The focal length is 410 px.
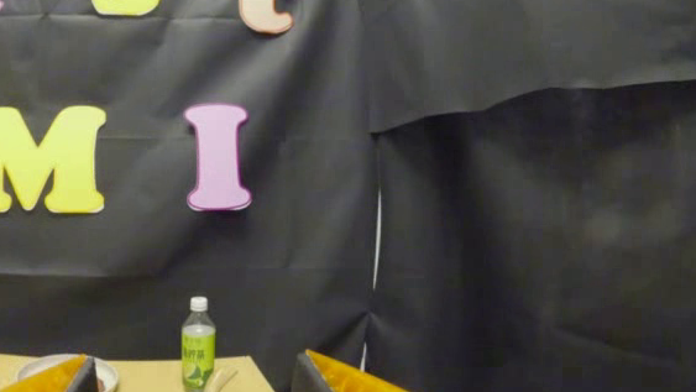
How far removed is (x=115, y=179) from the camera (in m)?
0.889

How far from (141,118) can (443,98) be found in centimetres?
81.1

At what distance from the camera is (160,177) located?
95.1 centimetres

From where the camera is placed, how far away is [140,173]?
3.039 feet

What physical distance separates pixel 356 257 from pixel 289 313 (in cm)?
27.6

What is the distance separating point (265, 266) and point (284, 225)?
5.57 inches

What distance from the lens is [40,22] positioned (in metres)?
0.781

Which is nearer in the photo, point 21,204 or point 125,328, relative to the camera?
point 21,204

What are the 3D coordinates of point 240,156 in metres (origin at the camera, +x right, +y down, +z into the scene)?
(-0.289, -0.123, 1.055)

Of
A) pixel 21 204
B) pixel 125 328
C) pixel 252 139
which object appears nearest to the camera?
pixel 21 204

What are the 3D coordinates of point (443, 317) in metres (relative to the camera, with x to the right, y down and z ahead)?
(0.272, 0.340, 0.988)

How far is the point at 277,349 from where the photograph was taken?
1.096 metres

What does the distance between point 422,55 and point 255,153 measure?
1.919 feet

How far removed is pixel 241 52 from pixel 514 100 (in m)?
0.792

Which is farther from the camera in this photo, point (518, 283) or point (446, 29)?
point (446, 29)

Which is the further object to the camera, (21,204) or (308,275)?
(308,275)

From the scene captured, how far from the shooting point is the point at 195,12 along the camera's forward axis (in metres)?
1.051

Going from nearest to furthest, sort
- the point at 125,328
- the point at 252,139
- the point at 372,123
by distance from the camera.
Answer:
the point at 125,328 < the point at 252,139 < the point at 372,123

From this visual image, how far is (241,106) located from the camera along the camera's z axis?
1060 mm

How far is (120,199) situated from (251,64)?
591 millimetres

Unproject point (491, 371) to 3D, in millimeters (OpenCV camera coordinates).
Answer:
(392, 446, 836)

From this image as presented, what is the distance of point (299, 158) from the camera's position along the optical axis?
115.8cm

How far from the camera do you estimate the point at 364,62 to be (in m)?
1.282
